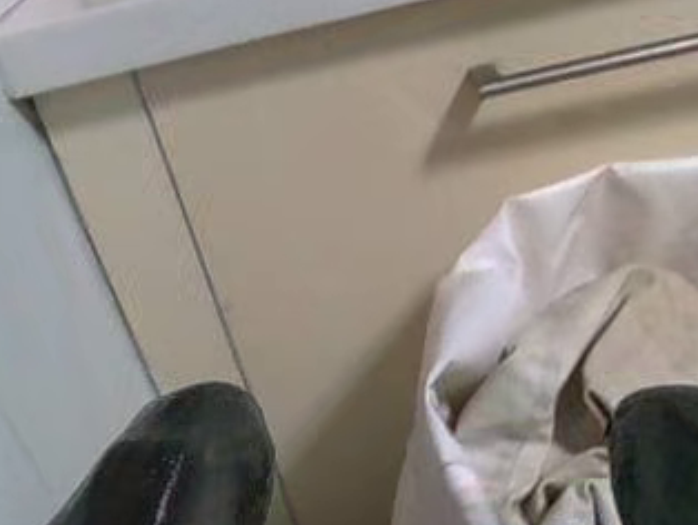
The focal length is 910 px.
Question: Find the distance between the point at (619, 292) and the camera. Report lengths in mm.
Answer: 458 mm

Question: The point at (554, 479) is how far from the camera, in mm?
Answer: 411 mm

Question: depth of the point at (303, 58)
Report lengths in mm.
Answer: 489 mm

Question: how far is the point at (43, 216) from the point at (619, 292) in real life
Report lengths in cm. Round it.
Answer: 30 cm

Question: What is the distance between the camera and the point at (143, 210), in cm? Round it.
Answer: 53 cm

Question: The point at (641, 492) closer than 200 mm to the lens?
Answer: yes

